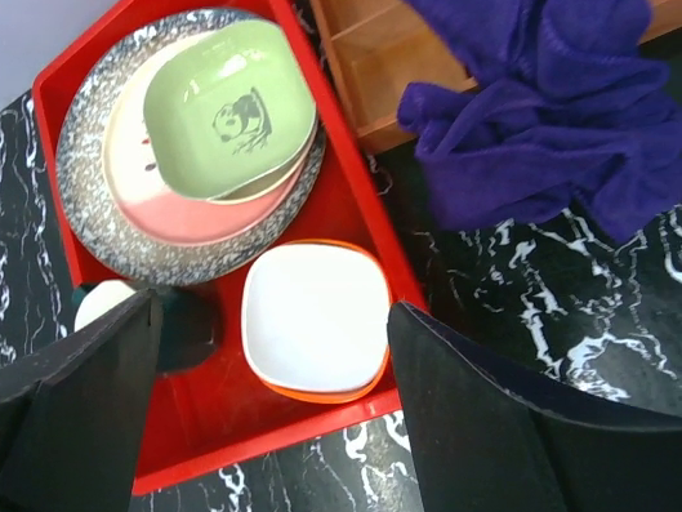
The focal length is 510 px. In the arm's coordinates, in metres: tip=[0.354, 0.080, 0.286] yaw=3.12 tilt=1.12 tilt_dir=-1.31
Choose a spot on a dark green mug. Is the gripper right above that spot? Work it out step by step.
Dark green mug: pixel (190, 325)
Spot straight below the gripper: (454, 325)
Offset right in the image: about -0.198 m
Offset up in the image: about 0.003 m
Image right, in the arm's axes = (cos(yaw), sin(yaw)) = (cos(3.12), sin(3.12)) = (-1.000, 0.022)
Image up, in the arm's axes = (-sin(yaw), cos(yaw)) = (-0.022, -1.000)
Move = offset right * image right + offset up * image up = -0.198 * (-1.000, 0.022) + 0.003 * (-0.022, -1.000) = (0.198, -0.007) m
Target = tip + move = (0.354, 0.080) + (0.198, -0.007) = (0.552, 0.073) m
Distance to move = sqrt(0.198^2 + (-0.007)^2) = 0.198 m
Lined up (within 0.02 m)? 0.198 >= 0.02, so no
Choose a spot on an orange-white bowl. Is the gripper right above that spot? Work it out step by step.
Orange-white bowl: pixel (308, 299)
Spot straight below the gripper: (454, 325)
Offset right in the image: about -0.081 m
Offset up in the image: about 0.018 m
Image right, in the arm's axes = (cos(yaw), sin(yaw)) = (cos(3.12), sin(3.12)) = (-1.000, 0.022)
Image up, in the arm's axes = (-sin(yaw), cos(yaw)) = (-0.022, -1.000)
Move = offset right * image right + offset up * image up = -0.081 * (-1.000, 0.022) + 0.018 * (-0.022, -1.000) = (0.081, -0.020) m
Target = tip + move = (0.354, 0.080) + (0.081, -0.020) = (0.435, 0.060) m
Distance to move = sqrt(0.081^2 + (-0.020)^2) = 0.083 m
Lined up (within 0.02 m)? 0.083 >= 0.02, so no
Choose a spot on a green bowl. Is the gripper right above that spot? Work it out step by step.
Green bowl: pixel (232, 112)
Spot straight below the gripper: (454, 325)
Offset right in the image: about -0.167 m
Offset up in the image: about 0.190 m
Image right, in the arm's axes = (cos(yaw), sin(yaw)) = (cos(3.12), sin(3.12)) = (-1.000, 0.022)
Image up, in the arm's axes = (-sin(yaw), cos(yaw)) = (-0.022, -1.000)
Move = offset right * image right + offset up * image up = -0.167 * (-1.000, 0.022) + 0.190 * (-0.022, -1.000) = (0.163, -0.194) m
Target = tip + move = (0.354, 0.080) + (0.163, -0.194) = (0.517, -0.114) m
Distance to move = sqrt(0.163^2 + (-0.194)^2) = 0.253 m
Lined up (within 0.02 m)? 0.253 >= 0.02, so no
